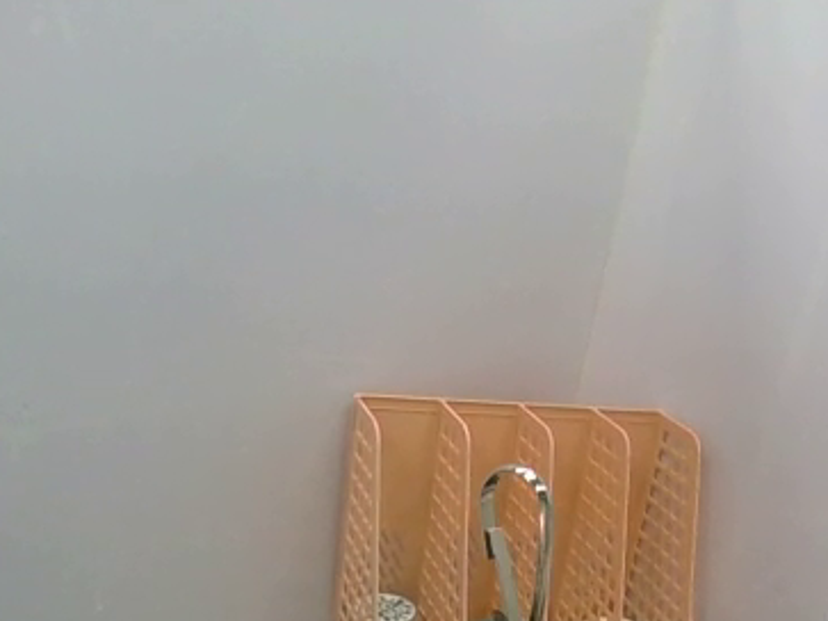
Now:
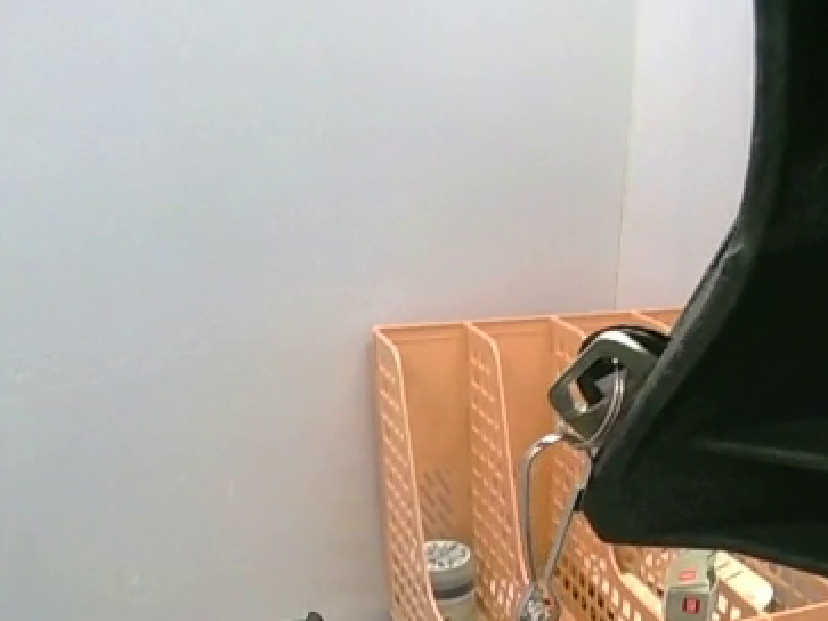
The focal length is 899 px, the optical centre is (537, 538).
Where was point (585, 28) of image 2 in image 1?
[585, 149]
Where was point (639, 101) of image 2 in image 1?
[624, 217]
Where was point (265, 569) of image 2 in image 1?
[222, 606]
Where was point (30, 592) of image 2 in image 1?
[3, 611]
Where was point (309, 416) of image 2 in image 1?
[284, 469]
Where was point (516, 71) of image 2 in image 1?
[519, 180]
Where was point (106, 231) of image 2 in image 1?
[128, 288]
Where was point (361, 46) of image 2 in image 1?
[384, 145]
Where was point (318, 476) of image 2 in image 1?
[284, 524]
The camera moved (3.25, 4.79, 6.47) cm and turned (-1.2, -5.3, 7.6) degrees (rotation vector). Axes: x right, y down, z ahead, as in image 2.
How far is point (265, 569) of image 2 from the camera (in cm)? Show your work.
Match in image 1: (222, 606)
Lens distortion: small
Without the rotation = (222, 606) rotated by (1.2, 5.3, -7.6) degrees = (323, 620)
Parallax in x = 323 - 265 = 58 px
Pixels from centre = 323 - 537 = -214 px
Depth = (focal length * move right - pixels from centre * move ahead) / parallax = (899 * 3.25 - (-214) * 6.47) / 58 = (2921.75 - (-1384.58)) / 58 = 4306.33 / 58 = 74.2 cm
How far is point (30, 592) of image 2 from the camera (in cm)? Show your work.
Match in image 1: (3, 611)
Lens distortion: small
Without the rotation = (3, 611) rotated by (1.2, 5.3, -7.6) degrees = (123, 650)
Parallax in x = 123 - 30 = 93 px
Pixels from centre = 123 - 537 = -414 px
Depth = (focal length * move right - pixels from centre * move ahead) / parallax = (899 * 3.25 - (-414) * 6.47) / 93 = (2921.75 - (-2678.58)) / 93 = 5600.33 / 93 = 60.2 cm
